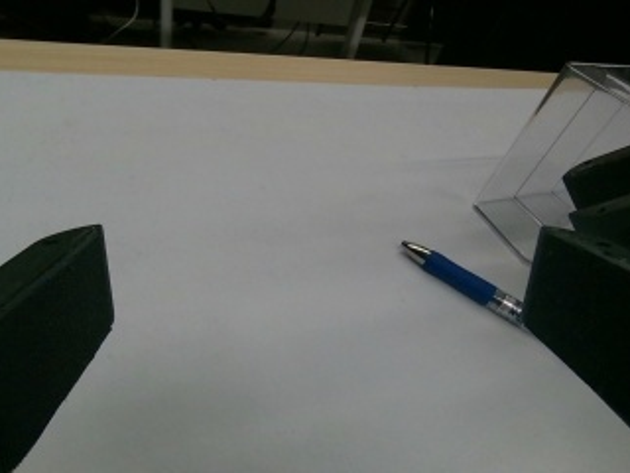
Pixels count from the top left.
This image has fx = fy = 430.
1. At what distance from the camera does pixel 243,213 appear in inches? Tell me briefly.
The picture puts pixel 243,213 at a depth of 9.4 inches.
2. depth of pixel 71,290
Use inches. Tell me briefly.
The scene depth at pixel 71,290 is 3.0 inches.
3. What distance is pixel 254,121 from the camera at in inches? Tell me briefly.
Along the camera's viewing axis, pixel 254,121 is 12.2 inches out.
